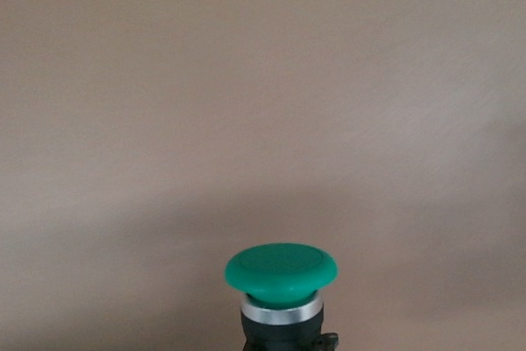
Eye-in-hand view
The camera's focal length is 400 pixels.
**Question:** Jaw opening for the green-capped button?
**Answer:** Somewhere near 0.04 m.

